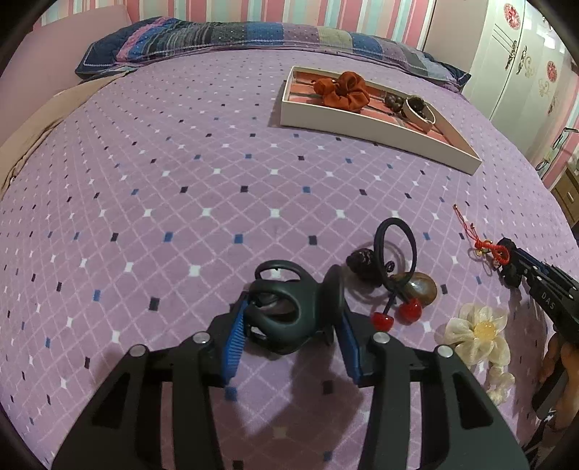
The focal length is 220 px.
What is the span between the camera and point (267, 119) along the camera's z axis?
0.27m

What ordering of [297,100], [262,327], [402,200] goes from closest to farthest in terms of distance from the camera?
[262,327] < [402,200] < [297,100]

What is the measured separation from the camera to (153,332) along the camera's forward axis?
10.8 centimetres

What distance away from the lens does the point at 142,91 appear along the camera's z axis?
0.36 meters

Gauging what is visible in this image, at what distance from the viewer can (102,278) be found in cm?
12.0

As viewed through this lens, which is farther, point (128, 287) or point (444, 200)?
point (444, 200)

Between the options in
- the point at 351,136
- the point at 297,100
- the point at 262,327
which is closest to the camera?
the point at 262,327

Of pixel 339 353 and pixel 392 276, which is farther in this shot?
pixel 392 276

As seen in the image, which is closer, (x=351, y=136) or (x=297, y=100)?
(x=351, y=136)

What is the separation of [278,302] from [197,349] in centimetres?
5.3

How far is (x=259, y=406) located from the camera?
94mm

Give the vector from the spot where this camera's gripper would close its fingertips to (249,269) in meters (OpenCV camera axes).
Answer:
(-0.026, -0.014, 0.012)

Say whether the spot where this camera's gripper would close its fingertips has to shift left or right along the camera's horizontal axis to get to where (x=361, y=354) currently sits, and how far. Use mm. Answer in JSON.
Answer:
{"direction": "right", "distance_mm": 25}

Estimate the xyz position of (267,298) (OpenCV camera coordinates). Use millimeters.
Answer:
(-11, 31, 110)

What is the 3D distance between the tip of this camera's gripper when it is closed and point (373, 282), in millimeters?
59

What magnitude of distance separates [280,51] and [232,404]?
102.2 cm

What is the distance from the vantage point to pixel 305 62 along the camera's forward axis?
1.822 ft

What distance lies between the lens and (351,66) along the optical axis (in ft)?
2.02

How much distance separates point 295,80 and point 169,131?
29.7cm

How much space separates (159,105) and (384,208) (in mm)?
407

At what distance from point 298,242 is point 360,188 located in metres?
0.09

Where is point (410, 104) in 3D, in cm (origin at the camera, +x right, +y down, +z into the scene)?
(23.9, -26.3, 33.6)

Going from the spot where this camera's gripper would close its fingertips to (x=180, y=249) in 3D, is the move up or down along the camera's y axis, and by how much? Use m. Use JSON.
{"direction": "up", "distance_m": 0.026}

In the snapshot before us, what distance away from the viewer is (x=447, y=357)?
55 mm

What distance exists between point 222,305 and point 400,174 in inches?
8.97

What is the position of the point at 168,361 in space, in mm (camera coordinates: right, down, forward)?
(-43, 44, 61)

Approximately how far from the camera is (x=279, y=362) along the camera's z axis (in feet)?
0.36
